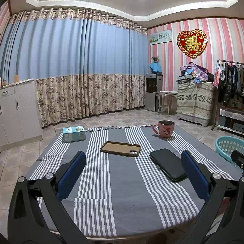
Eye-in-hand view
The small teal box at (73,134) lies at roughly 50 cm from the camera.
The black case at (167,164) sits 32 cm from the camera.
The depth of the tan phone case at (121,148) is 45 cm.
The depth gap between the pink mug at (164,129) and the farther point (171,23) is 159 cm.
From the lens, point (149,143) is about 48 cm away.
